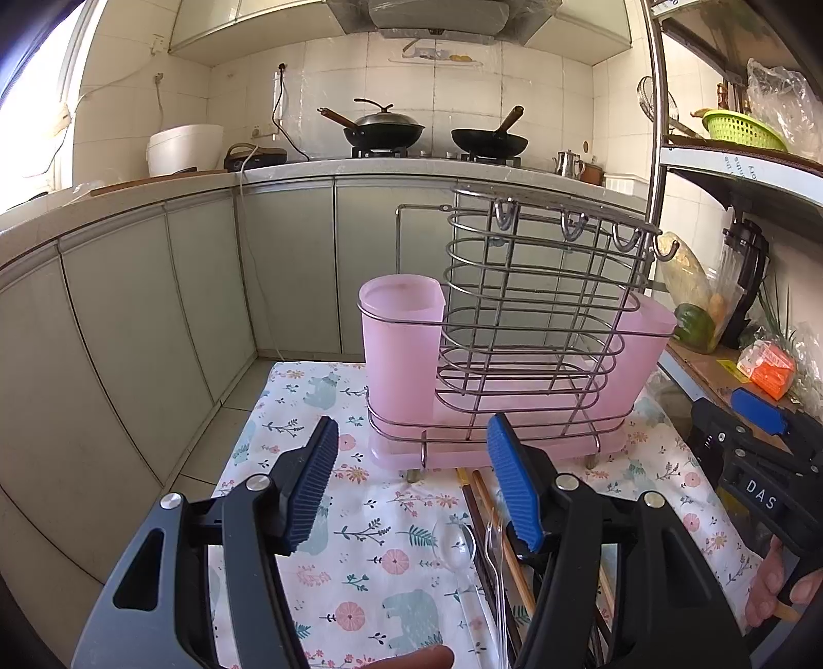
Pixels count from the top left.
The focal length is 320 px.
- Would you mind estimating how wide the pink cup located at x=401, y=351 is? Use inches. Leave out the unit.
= 2.1
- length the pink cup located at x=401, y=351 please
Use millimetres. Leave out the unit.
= 117
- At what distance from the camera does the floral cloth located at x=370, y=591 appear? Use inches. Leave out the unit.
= 6.9
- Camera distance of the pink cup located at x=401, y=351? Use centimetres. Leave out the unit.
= 22.0
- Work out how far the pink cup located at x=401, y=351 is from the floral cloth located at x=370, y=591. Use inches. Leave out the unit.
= 7.1
